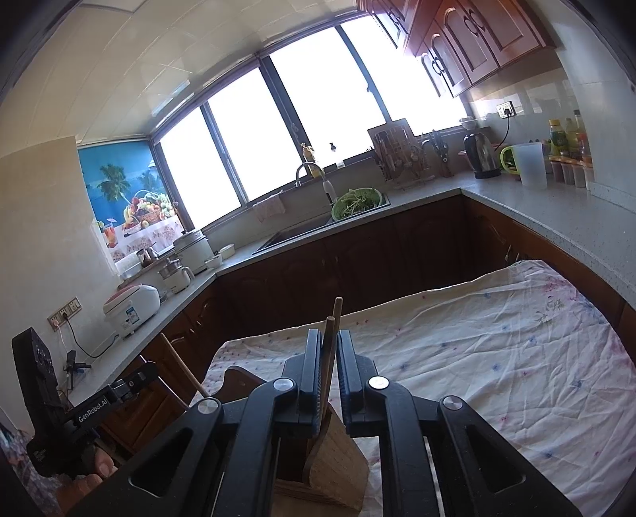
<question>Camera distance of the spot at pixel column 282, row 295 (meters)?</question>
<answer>Depth: 1.384 meters.</answer>
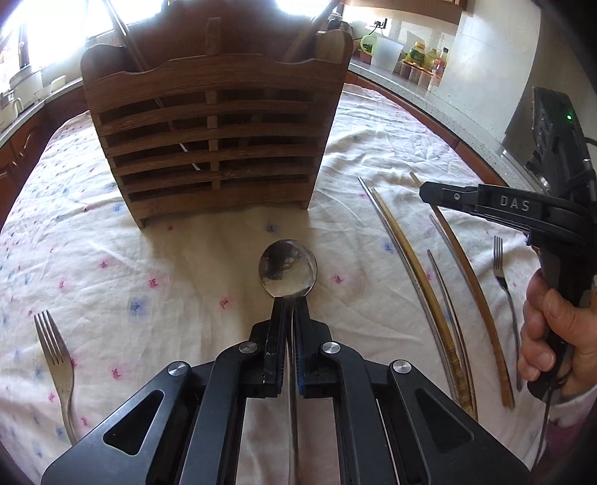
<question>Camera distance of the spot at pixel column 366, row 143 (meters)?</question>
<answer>Depth: 0.285 meters.</answer>
